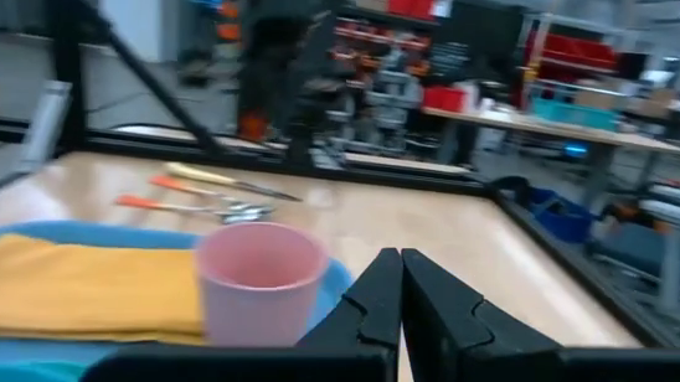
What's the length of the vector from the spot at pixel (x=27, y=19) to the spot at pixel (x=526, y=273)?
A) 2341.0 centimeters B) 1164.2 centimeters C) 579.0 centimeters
C

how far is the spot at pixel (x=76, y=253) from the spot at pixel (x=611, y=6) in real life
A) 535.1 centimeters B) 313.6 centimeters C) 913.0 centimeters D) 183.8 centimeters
A

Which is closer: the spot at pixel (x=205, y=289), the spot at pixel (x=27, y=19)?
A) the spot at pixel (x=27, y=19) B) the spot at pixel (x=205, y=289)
B

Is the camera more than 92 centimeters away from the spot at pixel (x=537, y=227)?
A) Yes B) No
B

